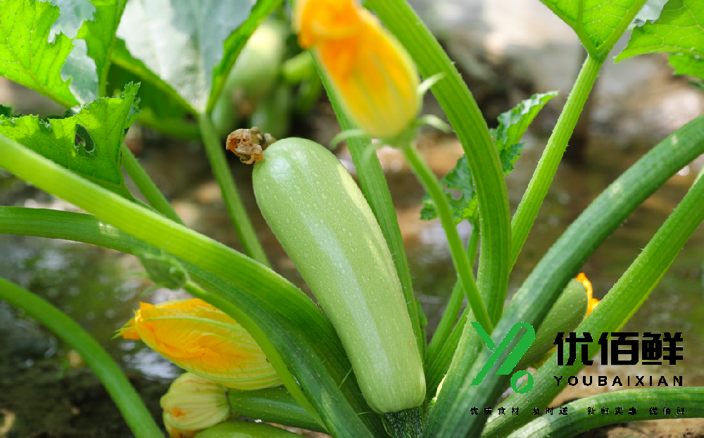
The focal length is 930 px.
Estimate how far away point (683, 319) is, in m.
0.824
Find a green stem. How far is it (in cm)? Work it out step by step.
Position in the image: (552, 154)
Opposite edges: (510, 260), (593, 57)
Apparent size = √((593 − 510)² + (260 − 57)²) = 219 px
Physical size ≈ 14.0 cm
Depth = focal length × physical size / apparent size = 930 × 14.0 / 219 = 59.5 cm
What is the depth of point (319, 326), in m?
0.594
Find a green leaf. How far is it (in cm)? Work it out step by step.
Position in the image: (506, 156)
Opposite edges: (429, 220), (550, 91)
Apparent size = √((550 − 429)² + (220 − 91)²) = 177 px
Physical size ≈ 12.1 cm
Depth = focal length × physical size / apparent size = 930 × 12.1 / 177 = 63.6 cm
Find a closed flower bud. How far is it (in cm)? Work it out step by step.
Position in the image: (203, 342)
Opposite edges: (136, 313), (280, 380)
Apparent size = √((280 − 136)² + (380 − 313)²) = 159 px
Physical size ≈ 10.3 cm
Depth = focal length × physical size / apparent size = 930 × 10.3 / 159 = 60.2 cm
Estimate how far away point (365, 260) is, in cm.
57.7
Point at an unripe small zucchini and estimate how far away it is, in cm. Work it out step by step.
Position in the image: (342, 267)
Opposite edges: (281, 140), (412, 406)
Apparent size = √((412 − 281)² + (406 − 140)²) = 297 px
Physical size ≈ 18.5 cm
Depth = focal length × physical size / apparent size = 930 × 18.5 / 297 = 57.9 cm
